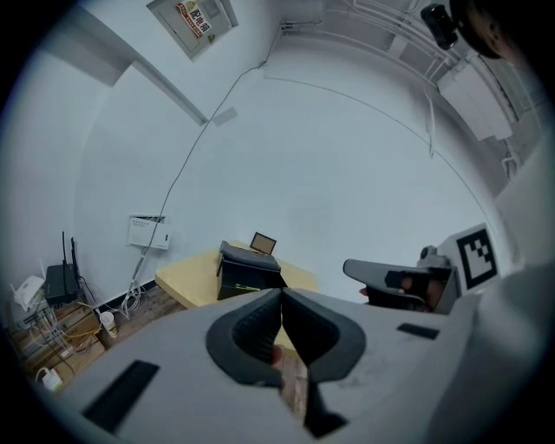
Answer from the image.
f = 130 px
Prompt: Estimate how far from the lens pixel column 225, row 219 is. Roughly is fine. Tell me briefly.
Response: Estimated at 881mm.

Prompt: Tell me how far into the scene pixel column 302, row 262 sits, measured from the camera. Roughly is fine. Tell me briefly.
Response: Looks like 840mm.

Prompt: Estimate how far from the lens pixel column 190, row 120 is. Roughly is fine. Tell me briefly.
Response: Approximately 659mm.

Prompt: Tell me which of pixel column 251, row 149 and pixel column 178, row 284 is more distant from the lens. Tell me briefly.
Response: Looks like pixel column 251, row 149.

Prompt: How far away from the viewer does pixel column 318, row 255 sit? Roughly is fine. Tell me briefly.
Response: Estimated at 827mm.

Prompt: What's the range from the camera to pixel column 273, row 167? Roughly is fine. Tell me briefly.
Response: That's 832mm.

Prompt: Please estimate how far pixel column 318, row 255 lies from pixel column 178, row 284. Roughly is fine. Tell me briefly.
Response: I'd say 765mm.

